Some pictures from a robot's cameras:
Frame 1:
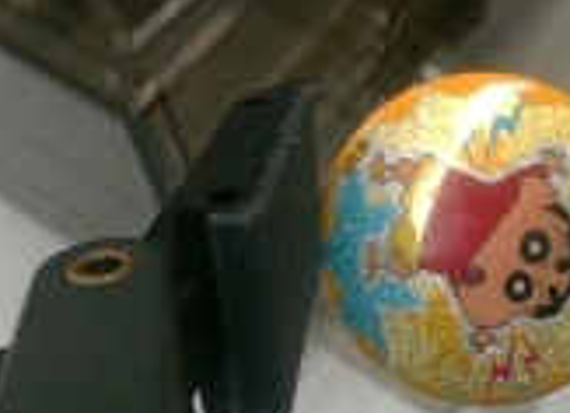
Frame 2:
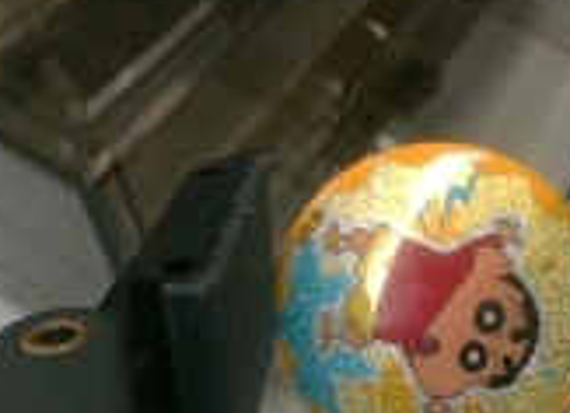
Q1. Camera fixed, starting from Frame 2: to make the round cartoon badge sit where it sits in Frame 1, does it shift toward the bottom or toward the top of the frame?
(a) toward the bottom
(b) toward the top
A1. b

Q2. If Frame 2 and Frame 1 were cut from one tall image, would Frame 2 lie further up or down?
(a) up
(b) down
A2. a

